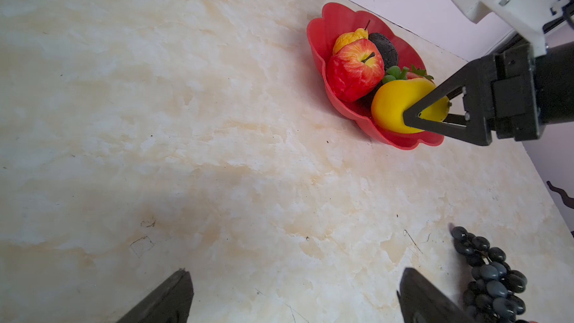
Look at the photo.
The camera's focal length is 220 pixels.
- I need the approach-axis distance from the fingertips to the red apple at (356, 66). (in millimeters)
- Estimated 230 mm.
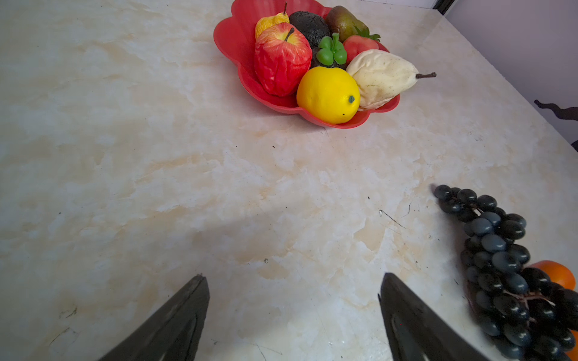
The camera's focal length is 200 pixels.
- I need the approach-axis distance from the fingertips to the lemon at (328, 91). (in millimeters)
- Estimated 163 mm.
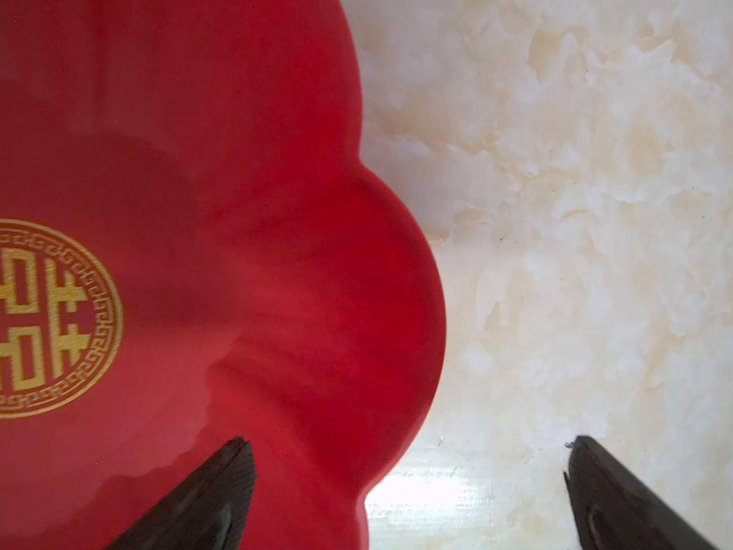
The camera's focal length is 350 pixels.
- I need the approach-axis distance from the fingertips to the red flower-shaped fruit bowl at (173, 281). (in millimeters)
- Estimated 42 mm.
